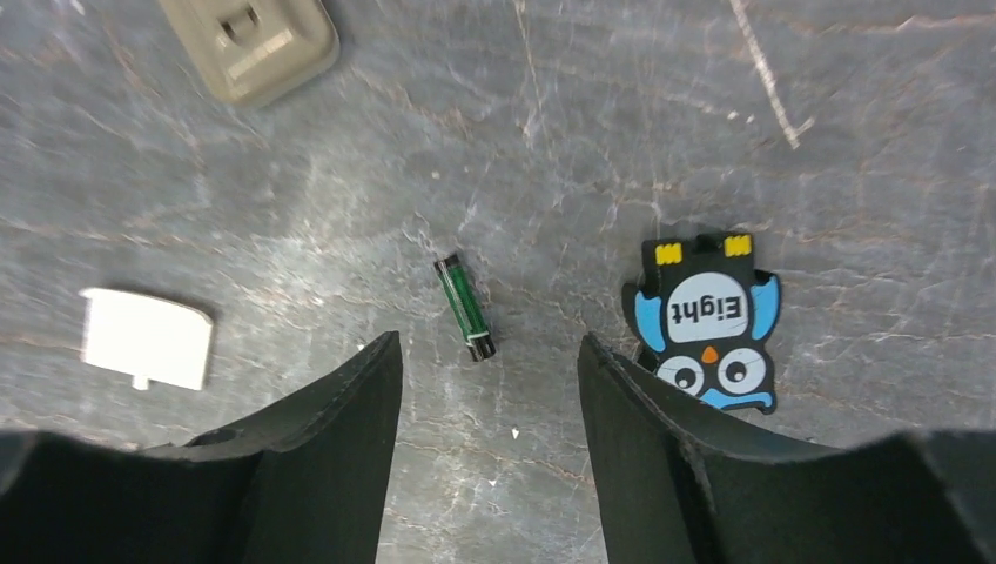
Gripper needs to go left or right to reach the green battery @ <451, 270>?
Left.
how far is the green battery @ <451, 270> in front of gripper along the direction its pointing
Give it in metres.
~0.046m.
